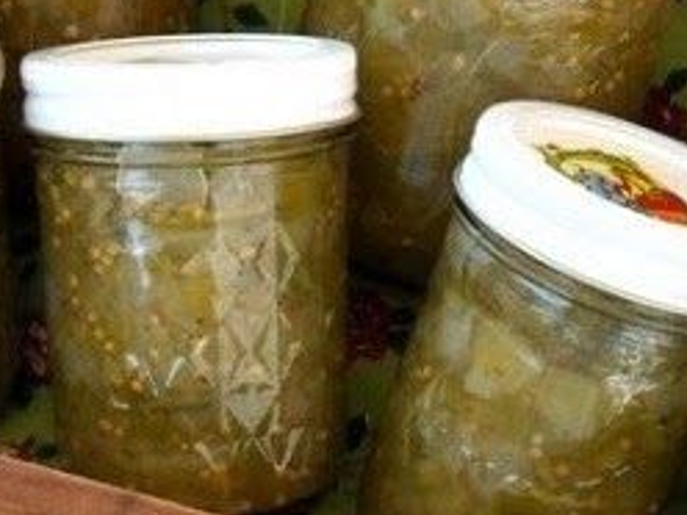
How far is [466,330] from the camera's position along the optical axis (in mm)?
556

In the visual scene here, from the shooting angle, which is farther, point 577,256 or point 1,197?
point 1,197

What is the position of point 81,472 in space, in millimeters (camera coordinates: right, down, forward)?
(-86, 71, 611)

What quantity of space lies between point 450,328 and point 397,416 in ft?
0.15

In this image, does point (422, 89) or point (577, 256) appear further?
point (422, 89)

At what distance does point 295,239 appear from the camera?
0.58m

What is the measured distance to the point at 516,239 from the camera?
0.53 meters

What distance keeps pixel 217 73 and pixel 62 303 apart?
0.10 m

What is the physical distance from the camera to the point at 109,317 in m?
0.57

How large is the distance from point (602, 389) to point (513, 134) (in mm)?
80

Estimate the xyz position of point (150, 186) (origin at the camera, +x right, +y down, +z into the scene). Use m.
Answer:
(-0.06, -0.02, 0.55)

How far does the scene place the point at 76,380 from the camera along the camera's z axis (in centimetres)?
60

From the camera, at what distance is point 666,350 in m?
0.53

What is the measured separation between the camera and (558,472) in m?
0.55

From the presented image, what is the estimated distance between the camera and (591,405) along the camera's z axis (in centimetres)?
54

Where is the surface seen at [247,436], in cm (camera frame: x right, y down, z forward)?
(-3, 6, 59)

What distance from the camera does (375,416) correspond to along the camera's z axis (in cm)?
69

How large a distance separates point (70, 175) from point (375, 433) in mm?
150

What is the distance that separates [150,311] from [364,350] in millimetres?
146

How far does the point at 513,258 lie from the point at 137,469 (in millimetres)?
148
